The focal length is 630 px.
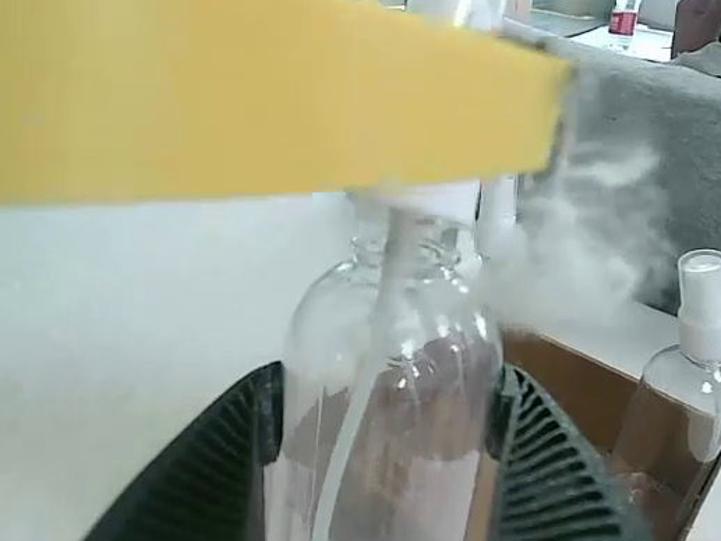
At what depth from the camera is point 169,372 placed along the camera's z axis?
41.8cm

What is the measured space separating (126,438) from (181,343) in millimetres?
95

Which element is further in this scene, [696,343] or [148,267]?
[148,267]

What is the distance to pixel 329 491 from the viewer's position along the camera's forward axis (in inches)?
5.06

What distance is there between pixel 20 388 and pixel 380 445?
0.342 meters

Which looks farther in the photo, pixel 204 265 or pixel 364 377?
pixel 204 265

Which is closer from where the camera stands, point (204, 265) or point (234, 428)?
point (234, 428)

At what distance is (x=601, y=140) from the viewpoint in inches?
19.08

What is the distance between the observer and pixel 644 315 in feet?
1.720

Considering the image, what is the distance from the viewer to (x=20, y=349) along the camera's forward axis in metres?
0.427

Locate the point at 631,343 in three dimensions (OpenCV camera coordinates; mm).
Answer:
(214, 58, 487)

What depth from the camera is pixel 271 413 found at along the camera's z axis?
0.124 m

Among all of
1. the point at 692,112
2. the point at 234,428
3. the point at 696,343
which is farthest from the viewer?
the point at 692,112

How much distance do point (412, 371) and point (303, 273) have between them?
0.430m

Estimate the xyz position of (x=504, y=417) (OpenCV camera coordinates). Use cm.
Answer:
(2.8, 2.9, 12.2)

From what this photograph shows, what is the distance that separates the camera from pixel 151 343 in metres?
0.444

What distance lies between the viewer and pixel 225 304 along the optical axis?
1.631 ft

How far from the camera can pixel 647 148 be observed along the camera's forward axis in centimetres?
47.0

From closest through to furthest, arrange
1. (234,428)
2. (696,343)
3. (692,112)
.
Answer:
1. (234,428)
2. (696,343)
3. (692,112)

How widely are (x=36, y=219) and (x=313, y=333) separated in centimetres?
54.4

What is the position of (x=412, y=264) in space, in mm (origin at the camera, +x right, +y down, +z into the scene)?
(10, -1, 120)

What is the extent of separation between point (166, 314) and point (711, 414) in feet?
1.206

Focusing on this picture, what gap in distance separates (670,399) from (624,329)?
0.255 m
